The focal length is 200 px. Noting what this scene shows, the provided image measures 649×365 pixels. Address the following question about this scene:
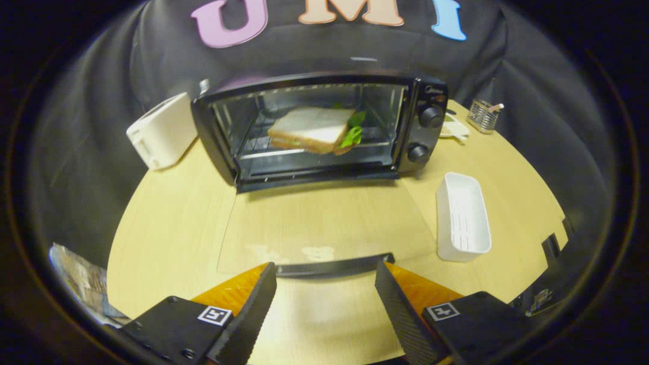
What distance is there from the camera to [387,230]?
0.791 feet

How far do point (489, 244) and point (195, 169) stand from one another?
1.780 ft

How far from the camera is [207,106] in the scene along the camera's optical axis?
18.7 centimetres

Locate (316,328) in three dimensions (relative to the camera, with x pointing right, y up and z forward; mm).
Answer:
(-10, -174, 151)

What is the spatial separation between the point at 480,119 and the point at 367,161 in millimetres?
486

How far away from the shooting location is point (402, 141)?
0.254 meters

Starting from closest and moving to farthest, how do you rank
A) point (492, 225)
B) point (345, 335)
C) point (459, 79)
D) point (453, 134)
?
point (345, 335) → point (492, 225) → point (453, 134) → point (459, 79)

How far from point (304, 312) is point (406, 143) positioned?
10.79 inches

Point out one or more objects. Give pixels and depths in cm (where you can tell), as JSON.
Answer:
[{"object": "white toaster", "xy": [163, 132], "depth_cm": 33.6}, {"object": "small wire holder", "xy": [483, 115]}, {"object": "white cloth", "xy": [454, 129], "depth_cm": 43.4}, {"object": "black toaster oven", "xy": [409, 128], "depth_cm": 23.5}, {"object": "wooden table", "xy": [166, 234], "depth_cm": 24.4}, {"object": "white oblong tray", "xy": [463, 216], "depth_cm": 24.3}]

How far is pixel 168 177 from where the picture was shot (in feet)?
1.179

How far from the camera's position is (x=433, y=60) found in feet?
1.703

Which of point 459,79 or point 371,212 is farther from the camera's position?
point 459,79

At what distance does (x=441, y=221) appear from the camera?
229 mm

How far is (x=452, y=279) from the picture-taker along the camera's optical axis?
0.571ft

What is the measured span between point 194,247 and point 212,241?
0.111 feet

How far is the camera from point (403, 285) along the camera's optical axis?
0.098 m

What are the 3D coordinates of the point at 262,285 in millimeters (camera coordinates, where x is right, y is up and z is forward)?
(-40, -74, 105)

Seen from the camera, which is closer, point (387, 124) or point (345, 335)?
point (345, 335)
